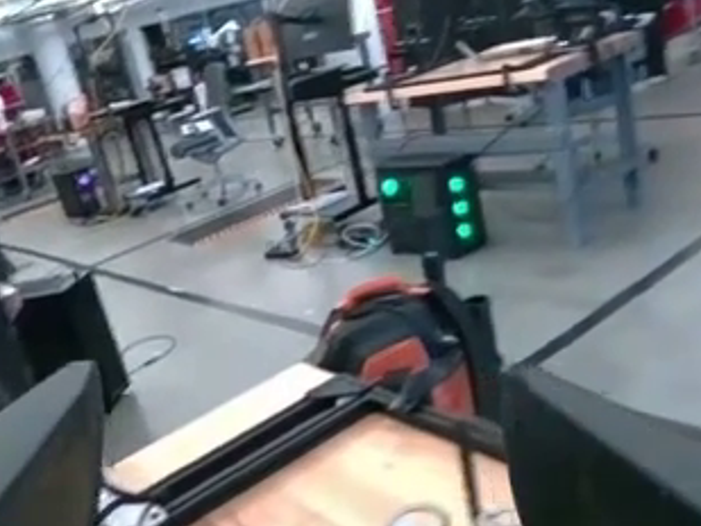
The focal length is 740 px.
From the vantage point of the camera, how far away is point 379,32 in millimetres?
4947

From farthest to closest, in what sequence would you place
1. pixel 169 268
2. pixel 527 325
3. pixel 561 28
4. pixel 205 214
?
1. pixel 205 214
2. pixel 169 268
3. pixel 561 28
4. pixel 527 325

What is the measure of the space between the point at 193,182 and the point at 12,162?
1.41 m

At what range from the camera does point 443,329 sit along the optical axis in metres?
2.01

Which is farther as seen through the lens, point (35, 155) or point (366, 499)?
point (35, 155)

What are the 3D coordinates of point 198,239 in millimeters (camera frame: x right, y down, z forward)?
(-1134, -177, 5316)

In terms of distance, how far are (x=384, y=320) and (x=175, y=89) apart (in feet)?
13.17

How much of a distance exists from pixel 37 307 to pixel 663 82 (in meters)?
5.23

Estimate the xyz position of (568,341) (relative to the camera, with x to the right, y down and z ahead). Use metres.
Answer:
(0.829, 0.309, 3.007)

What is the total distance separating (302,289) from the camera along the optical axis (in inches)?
155.08

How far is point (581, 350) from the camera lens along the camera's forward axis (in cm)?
291.3

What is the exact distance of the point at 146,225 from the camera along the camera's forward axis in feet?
18.41

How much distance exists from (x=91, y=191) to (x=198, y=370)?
110.47 inches

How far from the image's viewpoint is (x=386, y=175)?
4.11 metres

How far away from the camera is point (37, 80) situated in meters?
5.14

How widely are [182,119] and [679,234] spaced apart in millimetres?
3476

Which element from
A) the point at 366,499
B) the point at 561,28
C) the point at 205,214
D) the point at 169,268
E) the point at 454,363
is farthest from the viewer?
the point at 205,214

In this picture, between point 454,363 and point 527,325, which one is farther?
point 527,325

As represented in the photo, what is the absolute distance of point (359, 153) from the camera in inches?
189.88

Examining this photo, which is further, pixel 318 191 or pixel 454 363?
pixel 318 191

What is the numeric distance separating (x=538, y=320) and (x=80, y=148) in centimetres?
373.1

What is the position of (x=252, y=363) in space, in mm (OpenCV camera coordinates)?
(-439, 446, 3199)

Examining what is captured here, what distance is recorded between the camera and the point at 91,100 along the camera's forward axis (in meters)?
5.32
